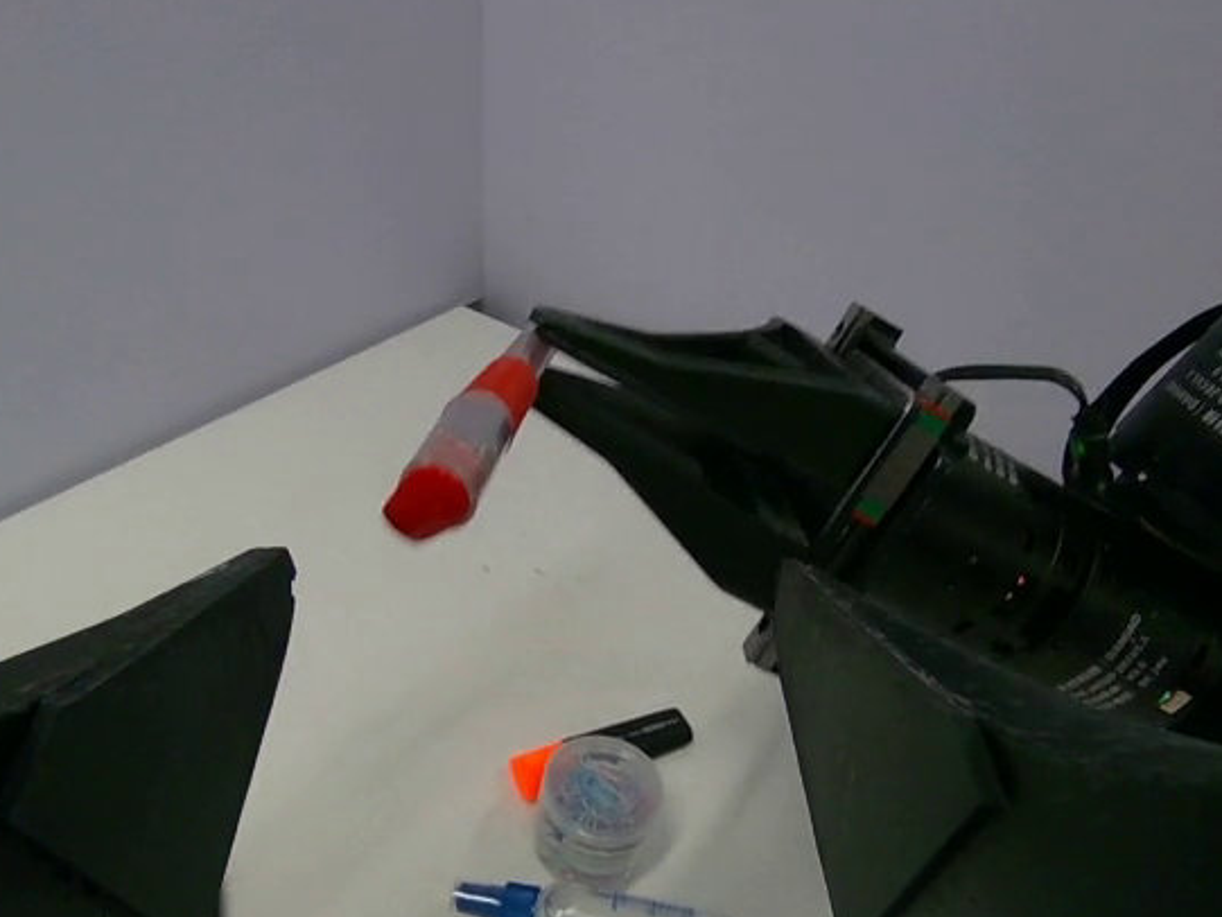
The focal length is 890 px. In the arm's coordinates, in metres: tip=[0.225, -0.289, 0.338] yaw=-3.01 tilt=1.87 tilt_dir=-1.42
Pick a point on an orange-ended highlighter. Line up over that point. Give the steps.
Orange-ended highlighter: at (660, 732)
Where the gripper would land: (526, 581)
Offset right in the image ~ 0.077 m
Offset up in the image ~ 0.226 m (measured in the arm's xy plane; from this camera angle, the point appears below the landing spot)
Image right, in the arm's axes = (cos(yaw), sin(yaw)) = (cos(-3.01), sin(-3.01)) = (-0.991, -0.131)
Image up, in the arm's axes = (-sin(yaw), cos(yaw)) = (0.131, -0.991)
Move = offset right * image right + offset up * image up = 0.077 * (-0.991, -0.131) + 0.226 * (0.131, -0.991) = (-0.047, -0.234) m
New position = tip + move = (0.225, -0.289) + (-0.047, -0.234) = (0.178, -0.523) m
Distance to move = sqrt((-0.047)**2 + (-0.234)**2) = 0.239 m
Lined up already (within 0.02 m)? 0.239 >= 0.02, so no
